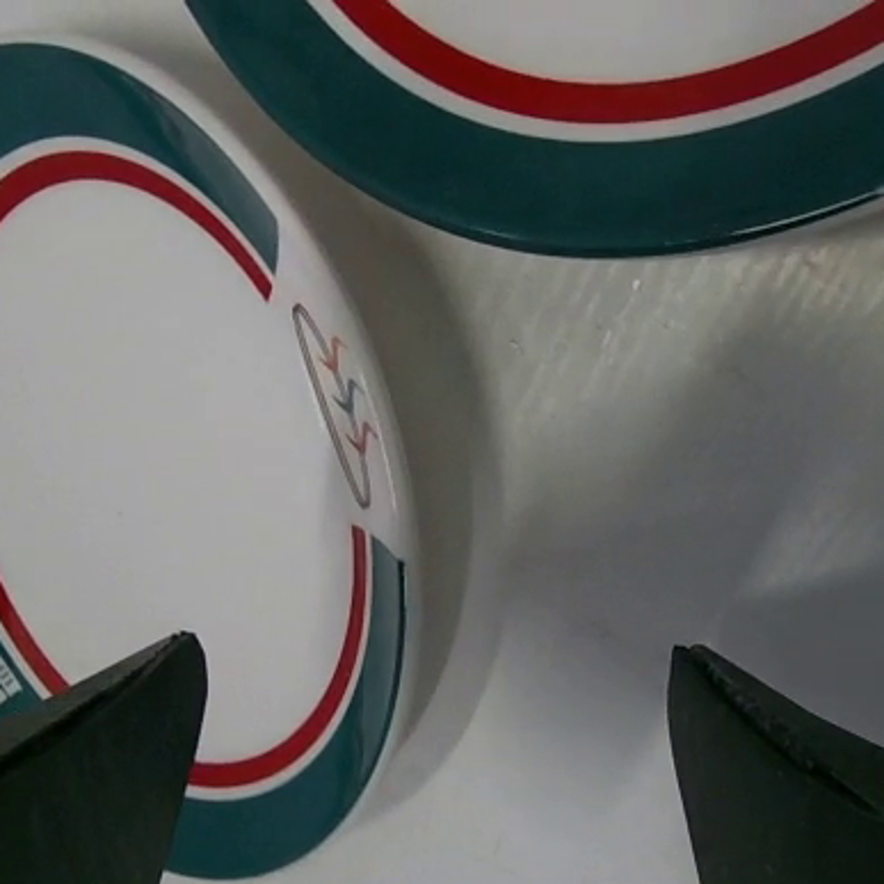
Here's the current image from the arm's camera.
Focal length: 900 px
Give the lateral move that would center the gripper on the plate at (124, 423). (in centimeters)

My estimate is 8.2 cm left.

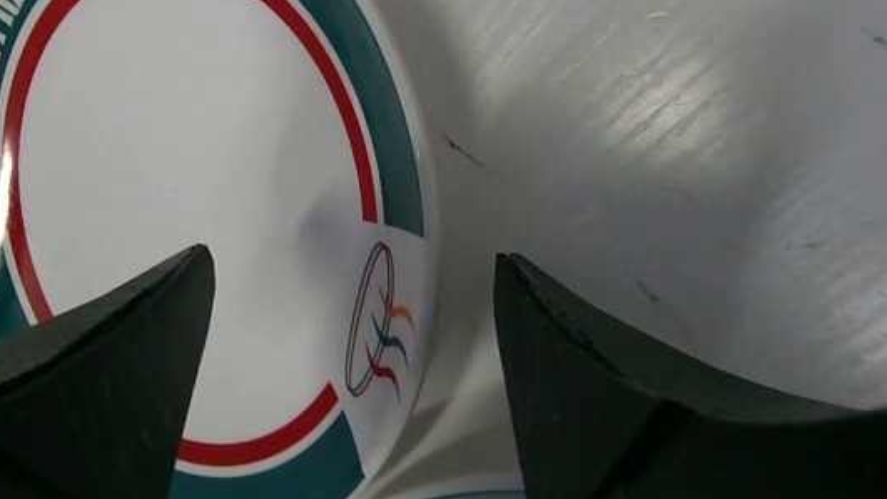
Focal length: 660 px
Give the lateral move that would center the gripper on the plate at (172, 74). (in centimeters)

My estimate is 5.5 cm left.

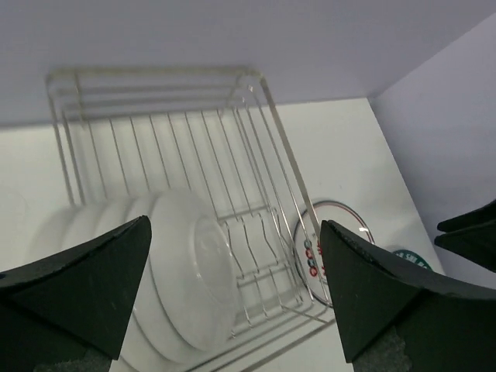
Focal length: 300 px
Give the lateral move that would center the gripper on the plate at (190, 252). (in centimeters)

My estimate is 5.4 cm left.

